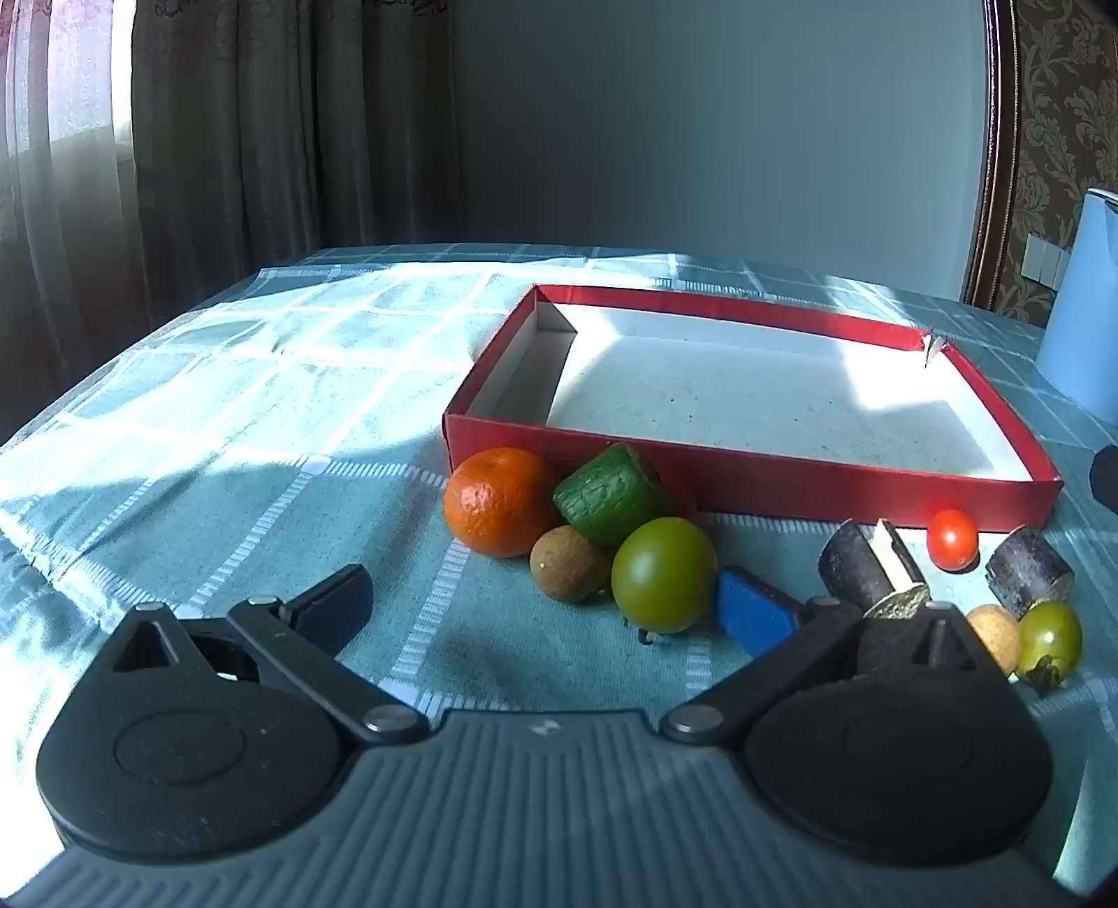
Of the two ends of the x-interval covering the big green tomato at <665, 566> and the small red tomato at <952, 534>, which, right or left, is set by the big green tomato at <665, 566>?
left
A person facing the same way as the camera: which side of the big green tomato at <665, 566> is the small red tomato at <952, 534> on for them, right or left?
right
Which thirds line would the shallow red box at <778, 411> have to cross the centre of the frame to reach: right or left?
left
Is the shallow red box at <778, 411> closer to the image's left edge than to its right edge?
no
